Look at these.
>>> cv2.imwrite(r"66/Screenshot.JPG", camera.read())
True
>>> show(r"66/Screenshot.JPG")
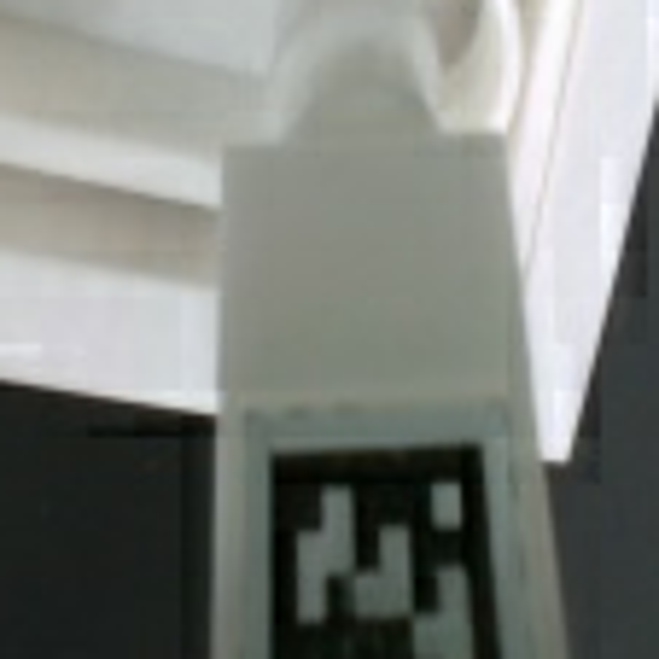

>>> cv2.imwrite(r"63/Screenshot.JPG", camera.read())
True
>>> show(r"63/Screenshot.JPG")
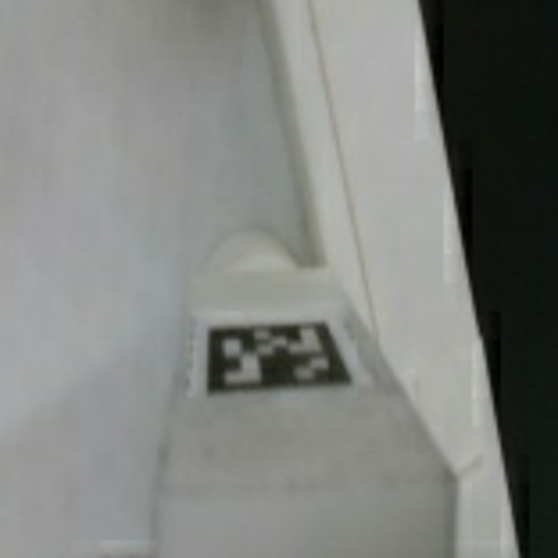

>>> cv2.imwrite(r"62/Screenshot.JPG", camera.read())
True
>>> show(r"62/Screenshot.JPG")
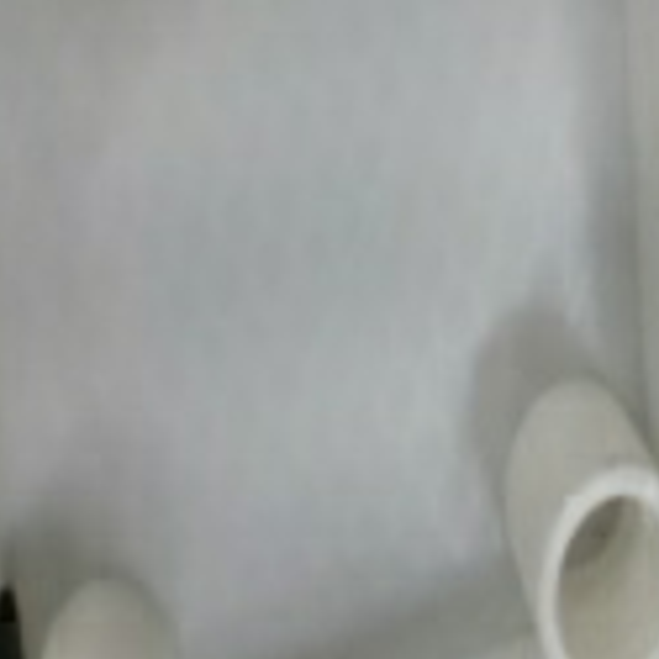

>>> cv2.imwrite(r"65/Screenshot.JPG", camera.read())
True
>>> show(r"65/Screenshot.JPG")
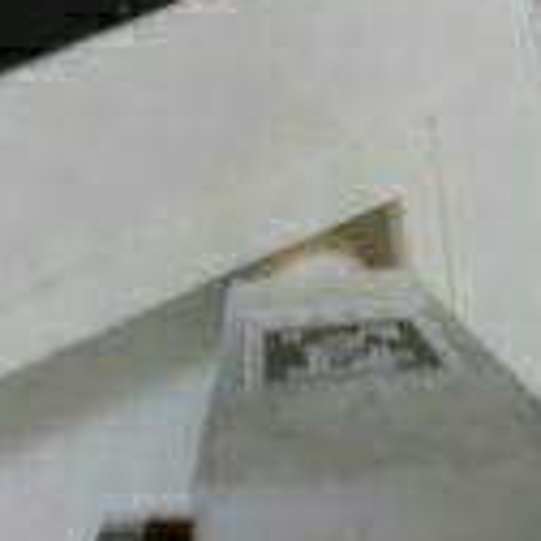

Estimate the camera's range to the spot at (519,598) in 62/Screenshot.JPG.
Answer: 21.0 centimeters.
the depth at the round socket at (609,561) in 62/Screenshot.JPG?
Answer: 20.0 centimeters.
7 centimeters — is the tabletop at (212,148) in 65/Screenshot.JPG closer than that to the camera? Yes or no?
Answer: No.
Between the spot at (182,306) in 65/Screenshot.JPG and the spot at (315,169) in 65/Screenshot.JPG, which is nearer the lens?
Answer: The spot at (315,169) in 65/Screenshot.JPG.
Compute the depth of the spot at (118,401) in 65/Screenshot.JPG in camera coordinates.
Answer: 14.7 centimeters.
